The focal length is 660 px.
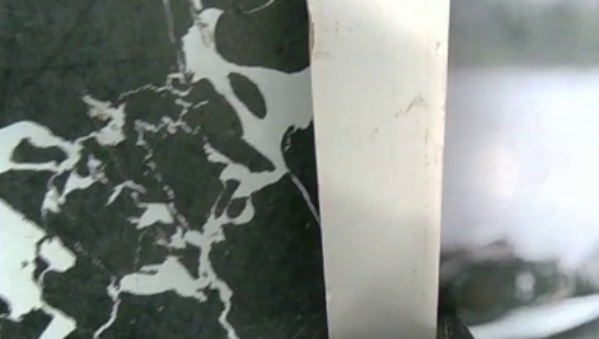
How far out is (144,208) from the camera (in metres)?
0.147

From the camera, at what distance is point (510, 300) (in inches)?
5.59

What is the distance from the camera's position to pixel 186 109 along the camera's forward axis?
136 mm

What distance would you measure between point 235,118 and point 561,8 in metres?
0.065

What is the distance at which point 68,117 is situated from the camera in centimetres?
14.0

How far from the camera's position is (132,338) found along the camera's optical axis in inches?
6.47

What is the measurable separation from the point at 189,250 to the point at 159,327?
24 millimetres

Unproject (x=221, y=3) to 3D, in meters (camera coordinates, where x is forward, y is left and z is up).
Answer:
(0.126, 0.013, 0.029)

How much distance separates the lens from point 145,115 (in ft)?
0.452

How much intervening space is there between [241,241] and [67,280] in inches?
1.65

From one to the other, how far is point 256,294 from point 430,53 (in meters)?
0.076

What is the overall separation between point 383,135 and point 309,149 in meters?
0.029

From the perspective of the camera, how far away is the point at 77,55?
0.134m

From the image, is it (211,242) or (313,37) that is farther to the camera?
(211,242)

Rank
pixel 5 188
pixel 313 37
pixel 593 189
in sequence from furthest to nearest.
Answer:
pixel 5 188, pixel 593 189, pixel 313 37

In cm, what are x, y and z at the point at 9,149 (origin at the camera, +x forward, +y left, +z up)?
(14.5, 5.7, 0.3)

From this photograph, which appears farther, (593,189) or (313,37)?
(593,189)

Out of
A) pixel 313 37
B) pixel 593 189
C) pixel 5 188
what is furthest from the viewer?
pixel 5 188

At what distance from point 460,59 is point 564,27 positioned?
0.020 metres

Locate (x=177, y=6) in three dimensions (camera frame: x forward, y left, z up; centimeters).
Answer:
(12.7, 2.1, 2.9)

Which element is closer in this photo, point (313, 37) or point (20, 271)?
point (313, 37)

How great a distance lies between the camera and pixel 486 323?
0.146 meters

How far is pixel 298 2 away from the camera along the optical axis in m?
0.124
